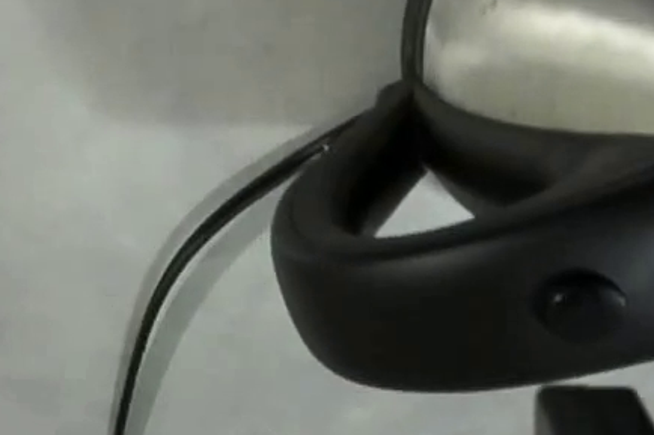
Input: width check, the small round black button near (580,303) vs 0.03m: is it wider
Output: No.
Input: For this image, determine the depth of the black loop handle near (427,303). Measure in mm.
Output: About 223mm.
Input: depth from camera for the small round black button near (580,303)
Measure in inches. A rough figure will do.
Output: About 9in.
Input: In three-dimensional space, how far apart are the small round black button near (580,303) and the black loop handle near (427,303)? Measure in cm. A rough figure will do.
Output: About 3cm.
